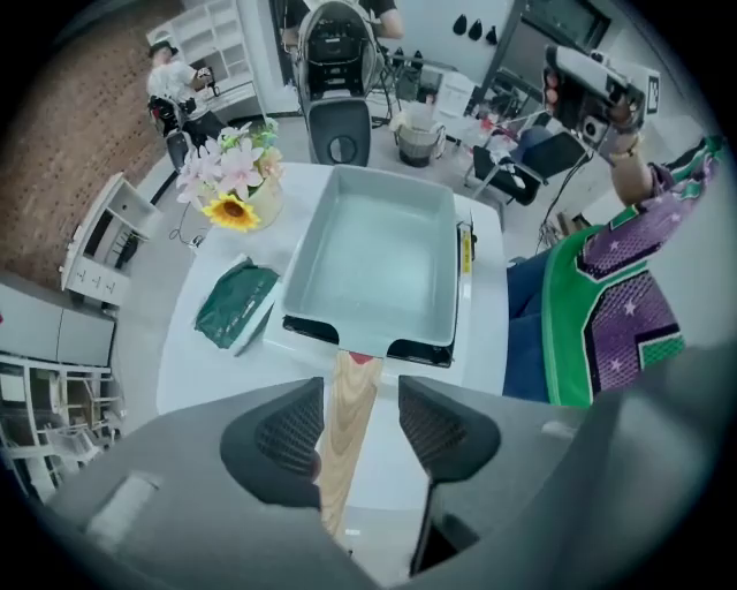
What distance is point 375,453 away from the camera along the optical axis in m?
0.226

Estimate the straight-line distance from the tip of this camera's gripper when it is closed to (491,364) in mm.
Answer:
296

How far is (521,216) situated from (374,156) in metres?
1.691

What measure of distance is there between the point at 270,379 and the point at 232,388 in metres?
0.085

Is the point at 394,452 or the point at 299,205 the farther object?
the point at 299,205

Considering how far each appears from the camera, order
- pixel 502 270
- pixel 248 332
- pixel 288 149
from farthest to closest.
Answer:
pixel 288 149 → pixel 502 270 → pixel 248 332

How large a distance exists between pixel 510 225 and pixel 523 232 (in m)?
0.175

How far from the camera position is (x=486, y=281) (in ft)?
1.049

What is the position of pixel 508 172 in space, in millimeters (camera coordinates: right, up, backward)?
(1090, 912, -942)

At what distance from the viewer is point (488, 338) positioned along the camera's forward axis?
28.7cm

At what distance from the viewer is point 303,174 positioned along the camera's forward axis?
0.378 metres

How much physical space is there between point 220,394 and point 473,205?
2.328ft

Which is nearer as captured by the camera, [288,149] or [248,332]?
[248,332]

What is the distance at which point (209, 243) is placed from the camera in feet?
0.957

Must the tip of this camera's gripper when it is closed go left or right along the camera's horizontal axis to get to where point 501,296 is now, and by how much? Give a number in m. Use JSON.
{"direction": "right", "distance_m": 0.279}

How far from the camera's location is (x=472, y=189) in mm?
1445

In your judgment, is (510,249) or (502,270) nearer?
(502,270)

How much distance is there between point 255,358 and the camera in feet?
0.861

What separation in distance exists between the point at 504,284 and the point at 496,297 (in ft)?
0.146

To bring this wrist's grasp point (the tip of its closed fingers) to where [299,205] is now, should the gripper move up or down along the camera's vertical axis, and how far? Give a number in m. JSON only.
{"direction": "up", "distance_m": 0.239}

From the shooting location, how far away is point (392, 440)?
0.766 ft

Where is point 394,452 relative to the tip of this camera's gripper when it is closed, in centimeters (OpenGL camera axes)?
(4.1, -21.3, -11.7)

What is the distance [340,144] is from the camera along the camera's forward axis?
930mm

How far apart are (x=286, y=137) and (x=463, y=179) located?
2.071 m

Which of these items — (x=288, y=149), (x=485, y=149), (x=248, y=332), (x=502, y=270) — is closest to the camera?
(x=248, y=332)

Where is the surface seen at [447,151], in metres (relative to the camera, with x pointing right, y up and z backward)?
(0.900, 1.538, -1.494)

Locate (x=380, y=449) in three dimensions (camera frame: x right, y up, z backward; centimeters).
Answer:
(2.6, -26.1, -22.8)
